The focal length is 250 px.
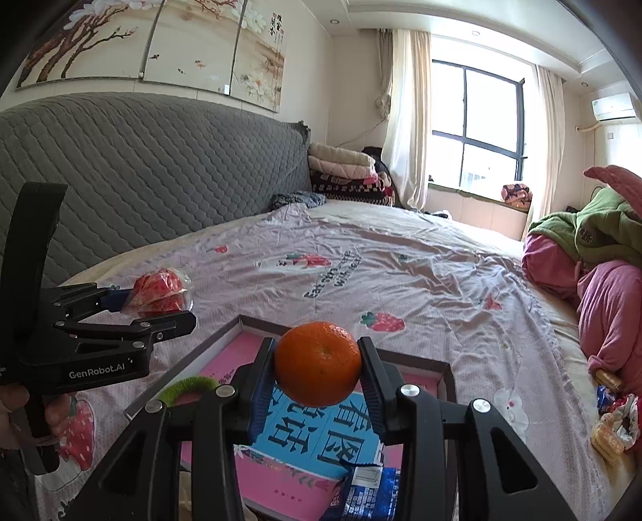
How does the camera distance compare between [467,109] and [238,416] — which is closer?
[238,416]

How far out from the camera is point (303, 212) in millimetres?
1050

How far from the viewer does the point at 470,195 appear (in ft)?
7.34

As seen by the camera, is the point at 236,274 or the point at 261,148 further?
the point at 261,148

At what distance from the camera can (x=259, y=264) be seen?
560 mm

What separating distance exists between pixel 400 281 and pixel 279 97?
70.82 inches

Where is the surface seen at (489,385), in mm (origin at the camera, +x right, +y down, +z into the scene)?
(236, 144, 257)

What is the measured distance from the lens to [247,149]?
1.09 m

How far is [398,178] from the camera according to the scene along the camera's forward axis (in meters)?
2.26

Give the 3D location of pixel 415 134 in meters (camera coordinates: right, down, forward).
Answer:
(0.990, -1.492, 2.058)

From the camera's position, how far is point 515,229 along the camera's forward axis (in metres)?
2.12

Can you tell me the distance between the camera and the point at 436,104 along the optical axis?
2.40 metres

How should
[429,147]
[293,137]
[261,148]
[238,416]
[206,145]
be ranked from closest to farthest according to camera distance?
[238,416] < [206,145] < [261,148] < [293,137] < [429,147]

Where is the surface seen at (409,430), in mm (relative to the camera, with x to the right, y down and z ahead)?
(28, 47, 63)

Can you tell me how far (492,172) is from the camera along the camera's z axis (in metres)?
2.46

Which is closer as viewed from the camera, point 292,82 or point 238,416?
point 238,416

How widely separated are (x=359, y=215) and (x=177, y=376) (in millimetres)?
1168

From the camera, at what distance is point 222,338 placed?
31.8cm

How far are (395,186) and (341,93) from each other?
1.30 m

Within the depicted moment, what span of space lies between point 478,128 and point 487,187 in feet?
2.77

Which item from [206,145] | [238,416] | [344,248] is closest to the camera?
[238,416]

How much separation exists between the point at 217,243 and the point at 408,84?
2.58 meters

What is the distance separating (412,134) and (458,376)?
2.54m
